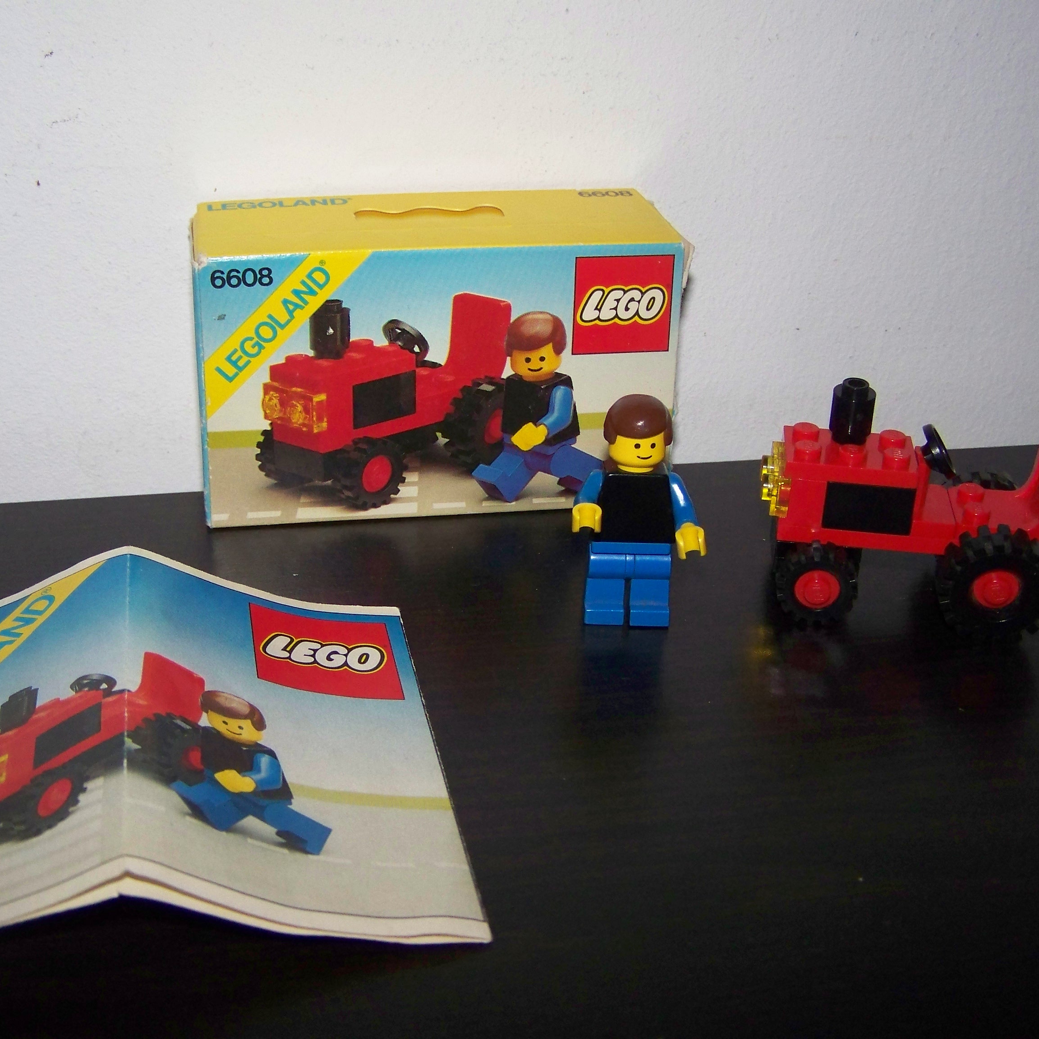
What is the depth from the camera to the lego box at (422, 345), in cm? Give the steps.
Edges: (196, 364), (677, 342)
Physical size parallel to the image plane ≈ 10.5 cm
Apparent size = √((677 - 196)² + (364 - 342)²) = 482 px
Focal length ≈ 1520 px
Distance = focal length · physical size / apparent size = 1520 · 10.5 / 482 = 33.1 cm
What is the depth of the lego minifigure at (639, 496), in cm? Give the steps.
Edges: (624, 395), (653, 627)
Physical size parallel to the image plane ≈ 4.3 cm
Apparent size = √((653 - 624)² + (627 - 395)²) = 234 px
Distance = focal length · physical size / apparent size = 1520 · 4.3 / 234 = 27.9 cm
